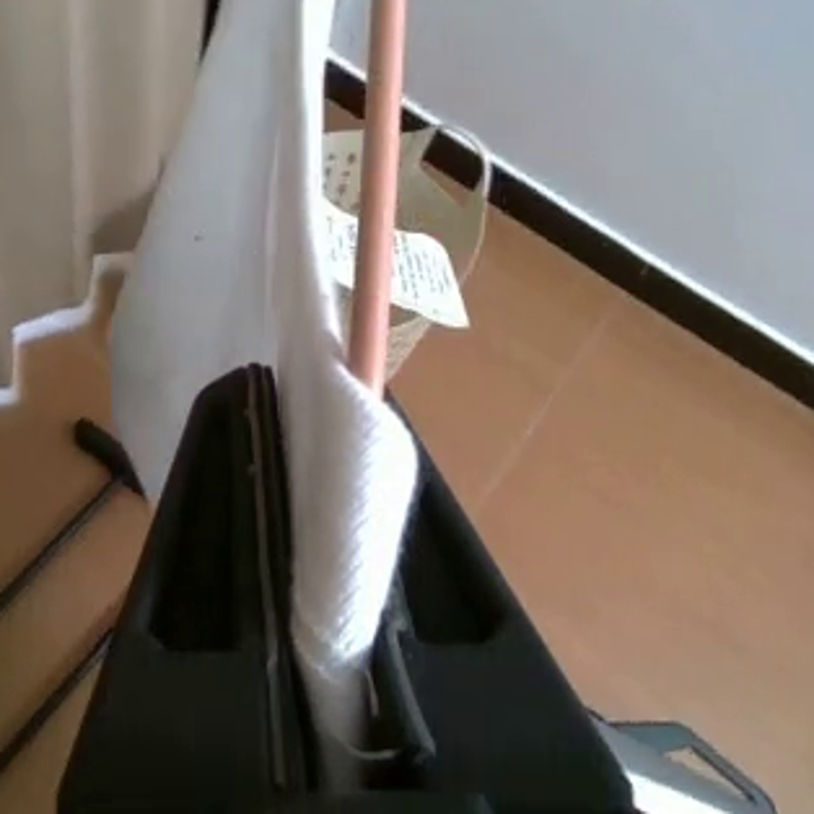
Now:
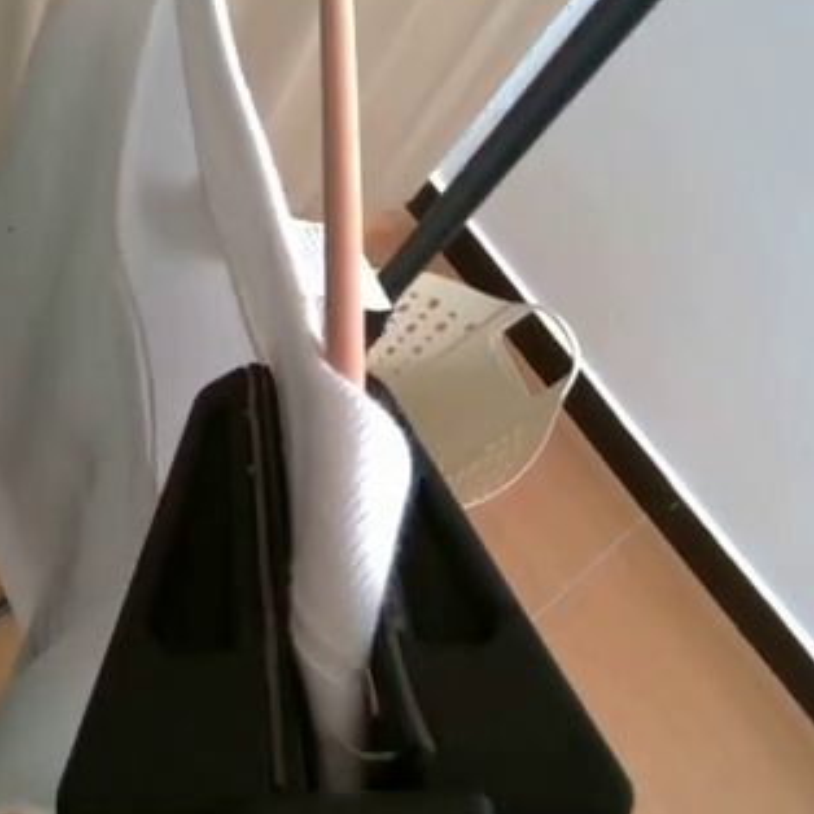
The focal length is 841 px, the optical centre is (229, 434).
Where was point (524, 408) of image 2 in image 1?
[460, 220]
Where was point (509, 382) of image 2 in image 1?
[437, 200]
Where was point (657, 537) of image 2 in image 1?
[635, 306]
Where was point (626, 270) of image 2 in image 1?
[523, 69]
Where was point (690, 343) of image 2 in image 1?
[602, 114]
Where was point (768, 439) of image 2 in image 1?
[698, 177]
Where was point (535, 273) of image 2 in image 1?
[448, 102]
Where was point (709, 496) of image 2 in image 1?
[666, 250]
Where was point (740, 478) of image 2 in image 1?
[687, 223]
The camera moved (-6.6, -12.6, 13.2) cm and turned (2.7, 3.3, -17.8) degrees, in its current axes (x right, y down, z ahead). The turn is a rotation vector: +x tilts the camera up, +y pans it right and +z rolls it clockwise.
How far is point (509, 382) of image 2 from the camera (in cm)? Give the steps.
Match in image 1: (437, 200)
Lens distortion: small
Without the rotation = (437, 200) rotated by (-2.7, -3.3, 17.8) degrees = (439, 310)
Disparity in y = 310 - 382 = -72 px
Pixels from centre = 310 - 434 = -124 px
Depth = (focal length * move down - pixels from centre * move ahead) / disparity = (841 * (-12.6) - (-124) * 13.2) / (-72) = (-10596.6 - (-1636.8)) / (-72) = -8959.8 / (-72) = 124.4 cm
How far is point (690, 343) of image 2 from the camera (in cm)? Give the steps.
Match in image 1: (602, 114)
Lens distortion: small
Without the rotation = (602, 114) rotated by (-2.7, -3.3, 17.8) degrees = (612, 282)
Disparity in x = 612 - 690 = -78 px
Pixels from centre = 612 - 229 = 383 px
Depth = (focal length * move right - pixels from centre * move ahead) / disparity = (841 * (-6.6) - 383 * 13.2) / (-78) = (-5550.6 - 5055.6) / (-78) = -10606.2 / (-78) = 136.0 cm
